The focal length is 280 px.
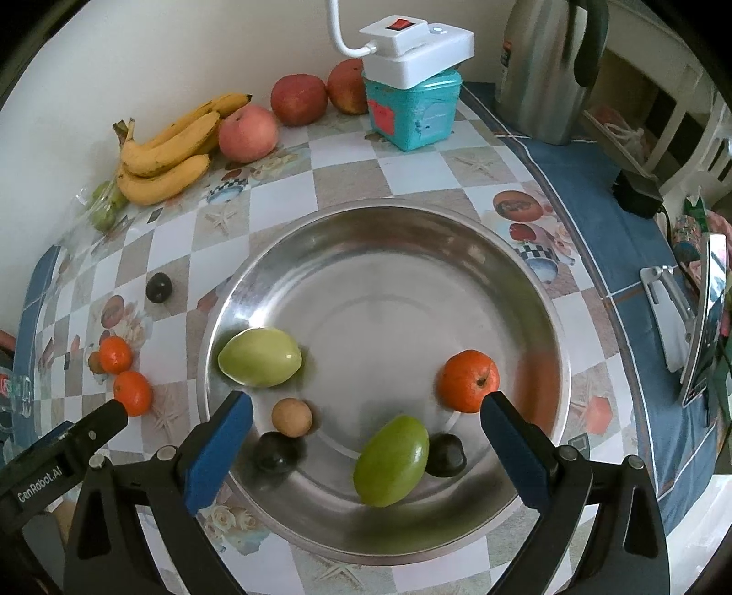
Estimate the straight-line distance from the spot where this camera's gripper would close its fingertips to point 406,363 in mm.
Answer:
59

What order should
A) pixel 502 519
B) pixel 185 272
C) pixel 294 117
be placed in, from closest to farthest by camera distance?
pixel 502 519
pixel 185 272
pixel 294 117

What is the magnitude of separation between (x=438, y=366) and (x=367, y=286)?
0.248 feet

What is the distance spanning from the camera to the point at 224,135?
0.775 feet

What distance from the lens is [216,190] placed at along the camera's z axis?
0.862 ft

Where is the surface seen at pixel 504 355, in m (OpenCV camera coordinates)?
(0.096, 0.028, 0.175)

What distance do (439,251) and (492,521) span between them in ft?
0.60

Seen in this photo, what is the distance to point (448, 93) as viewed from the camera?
0.20m

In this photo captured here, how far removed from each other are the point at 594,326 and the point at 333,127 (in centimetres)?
34.5

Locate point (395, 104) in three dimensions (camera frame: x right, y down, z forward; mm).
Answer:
(29, -192, 203)

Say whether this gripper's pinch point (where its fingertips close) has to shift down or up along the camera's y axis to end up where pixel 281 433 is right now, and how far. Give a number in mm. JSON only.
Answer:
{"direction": "down", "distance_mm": 38}

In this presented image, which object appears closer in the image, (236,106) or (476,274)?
(476,274)

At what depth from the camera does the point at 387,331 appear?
19.1 centimetres

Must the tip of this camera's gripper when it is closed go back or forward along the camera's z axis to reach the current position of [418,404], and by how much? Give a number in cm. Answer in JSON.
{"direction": "forward", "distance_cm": 4.2}

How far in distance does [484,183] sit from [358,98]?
0.18 m

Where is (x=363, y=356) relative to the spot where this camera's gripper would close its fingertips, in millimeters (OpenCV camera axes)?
(-2, -9, 57)

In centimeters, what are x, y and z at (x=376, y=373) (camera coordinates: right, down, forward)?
(0.8, 3.8, 18.2)

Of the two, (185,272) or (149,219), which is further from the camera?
(149,219)

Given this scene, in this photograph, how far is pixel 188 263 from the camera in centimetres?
23.0

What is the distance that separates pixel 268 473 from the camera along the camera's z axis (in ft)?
0.51

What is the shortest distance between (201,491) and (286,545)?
139mm

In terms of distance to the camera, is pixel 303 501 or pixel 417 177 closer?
pixel 303 501

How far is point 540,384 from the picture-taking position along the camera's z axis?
0.486ft

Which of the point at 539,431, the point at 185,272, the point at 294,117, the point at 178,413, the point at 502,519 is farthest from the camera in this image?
the point at 294,117

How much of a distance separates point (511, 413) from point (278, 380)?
132 mm

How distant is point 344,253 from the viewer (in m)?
0.21

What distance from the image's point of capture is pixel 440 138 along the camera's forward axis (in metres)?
0.25
